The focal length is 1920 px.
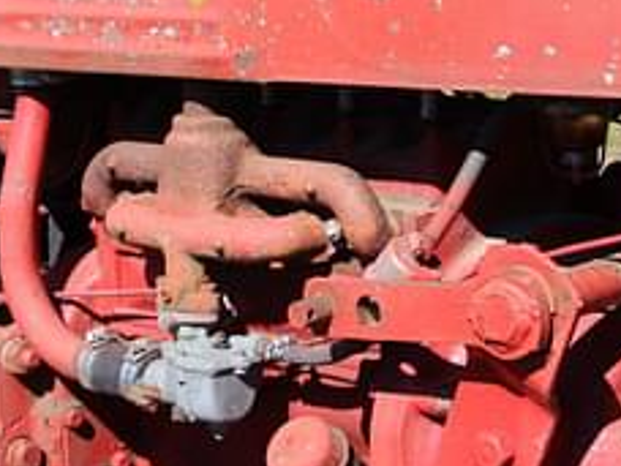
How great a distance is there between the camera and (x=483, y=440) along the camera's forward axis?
259 centimetres

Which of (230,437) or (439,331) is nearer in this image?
(439,331)

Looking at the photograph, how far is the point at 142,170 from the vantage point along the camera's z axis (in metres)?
3.01

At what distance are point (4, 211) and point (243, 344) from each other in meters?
0.61

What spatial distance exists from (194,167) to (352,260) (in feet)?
0.90

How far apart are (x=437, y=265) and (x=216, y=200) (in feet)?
1.23

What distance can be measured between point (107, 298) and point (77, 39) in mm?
466

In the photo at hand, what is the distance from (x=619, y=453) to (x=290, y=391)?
58cm

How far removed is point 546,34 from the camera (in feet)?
7.94

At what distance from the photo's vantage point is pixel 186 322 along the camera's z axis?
286cm

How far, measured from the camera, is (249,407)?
9.12 feet

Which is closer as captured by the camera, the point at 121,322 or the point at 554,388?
the point at 554,388

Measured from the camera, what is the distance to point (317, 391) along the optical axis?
297cm

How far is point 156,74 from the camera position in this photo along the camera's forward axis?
2.90 m

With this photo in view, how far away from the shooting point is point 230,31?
2.77 m

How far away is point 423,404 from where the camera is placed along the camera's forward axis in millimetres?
2771

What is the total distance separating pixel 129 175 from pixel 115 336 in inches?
10.5

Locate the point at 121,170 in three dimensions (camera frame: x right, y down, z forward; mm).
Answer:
(-299, -100, 3053)

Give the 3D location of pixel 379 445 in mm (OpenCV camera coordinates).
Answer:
(101, 306, 2787)

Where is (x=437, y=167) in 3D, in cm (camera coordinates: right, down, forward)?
(19, -10, 282)

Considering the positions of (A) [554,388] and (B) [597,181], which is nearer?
(A) [554,388]
